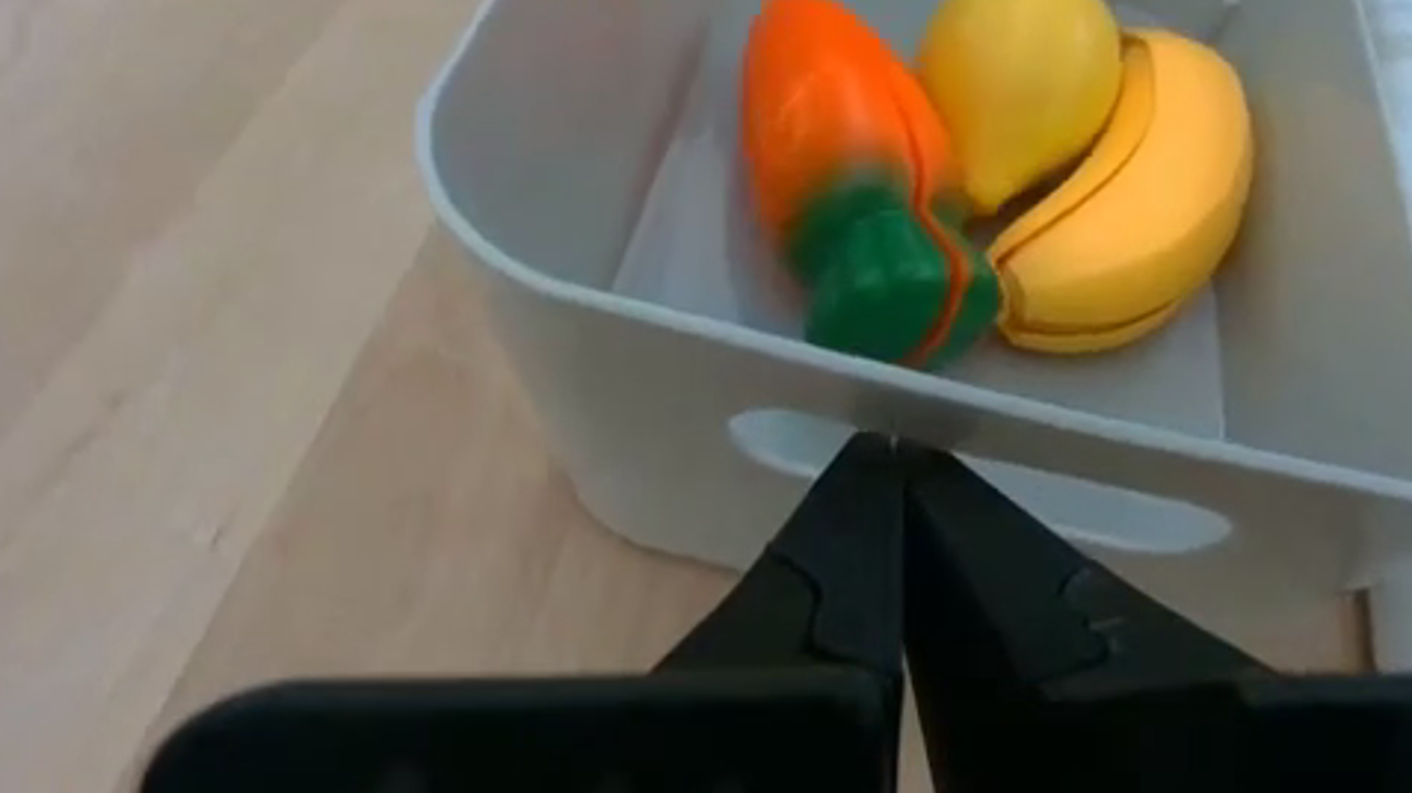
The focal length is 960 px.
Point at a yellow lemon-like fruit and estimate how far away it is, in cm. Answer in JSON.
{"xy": [1022, 60], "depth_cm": 19.2}
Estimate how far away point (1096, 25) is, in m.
0.198
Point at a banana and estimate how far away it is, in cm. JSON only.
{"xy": [1114, 247], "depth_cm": 18.1}
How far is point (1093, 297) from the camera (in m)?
0.181
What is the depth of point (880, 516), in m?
0.083
